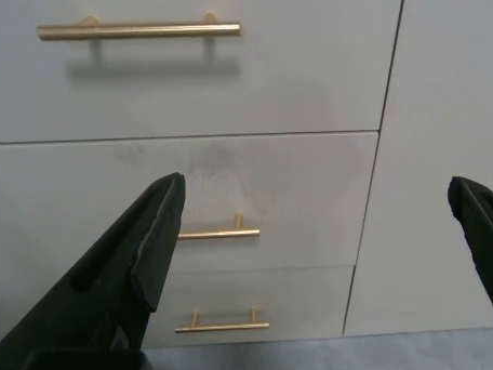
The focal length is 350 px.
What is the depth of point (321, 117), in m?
0.338
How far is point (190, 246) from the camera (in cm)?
46.3
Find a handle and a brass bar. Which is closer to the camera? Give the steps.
Handle: at (253, 325), depth ≈ 57.9 cm
Brass bar: at (84, 30), depth ≈ 25.3 cm
Comparison: 25.3 < 57.9
Closer to the camera: brass bar
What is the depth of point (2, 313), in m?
0.561
